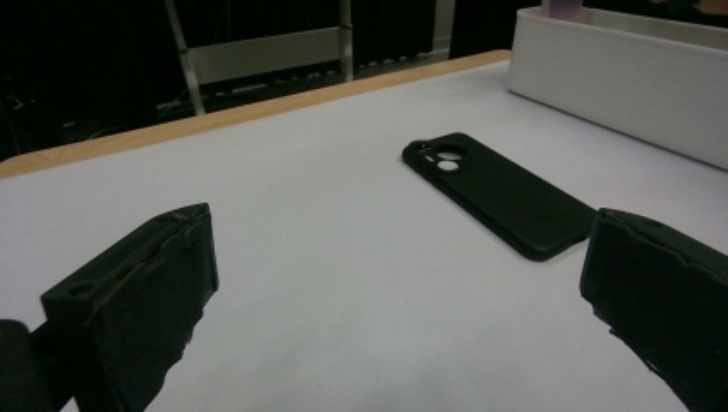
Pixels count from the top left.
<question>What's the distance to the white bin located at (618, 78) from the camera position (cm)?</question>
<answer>Around 37.1 cm.</answer>
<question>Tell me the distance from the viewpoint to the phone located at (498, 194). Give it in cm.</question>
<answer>Around 29.0 cm.</answer>
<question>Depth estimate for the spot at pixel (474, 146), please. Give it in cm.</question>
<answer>Around 34.8 cm.</answer>
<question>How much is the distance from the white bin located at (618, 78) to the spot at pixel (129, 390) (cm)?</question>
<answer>Around 45.6 cm.</answer>
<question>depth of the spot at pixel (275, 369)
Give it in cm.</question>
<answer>Around 18.7 cm.</answer>
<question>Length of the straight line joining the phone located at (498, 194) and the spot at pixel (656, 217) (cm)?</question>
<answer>Around 12.1 cm.</answer>
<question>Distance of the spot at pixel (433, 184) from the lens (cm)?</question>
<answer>Around 31.7 cm.</answer>
